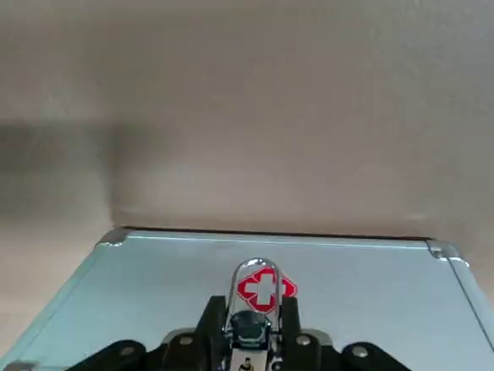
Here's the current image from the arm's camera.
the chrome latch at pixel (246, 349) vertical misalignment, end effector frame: Down 0.8cm
